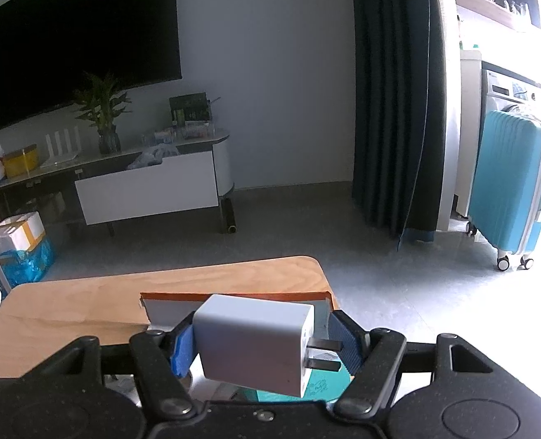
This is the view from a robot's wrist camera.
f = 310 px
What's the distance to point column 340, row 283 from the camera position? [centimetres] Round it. 100
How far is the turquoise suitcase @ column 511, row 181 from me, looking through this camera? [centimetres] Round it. 89
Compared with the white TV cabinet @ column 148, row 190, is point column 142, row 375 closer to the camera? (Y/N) Y
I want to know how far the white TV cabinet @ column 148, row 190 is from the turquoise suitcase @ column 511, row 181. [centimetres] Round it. 138
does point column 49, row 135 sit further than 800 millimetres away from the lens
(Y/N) Y
